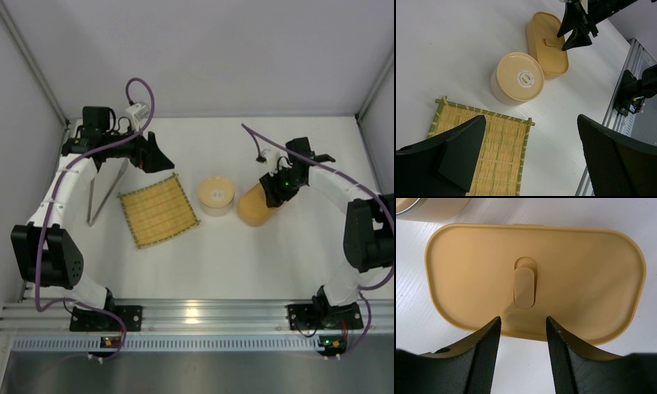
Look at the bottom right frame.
Relative to the hand, does the lidded lunch box at pixel (592, 279) fall on the left or right? Return JSON. -> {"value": "right"}
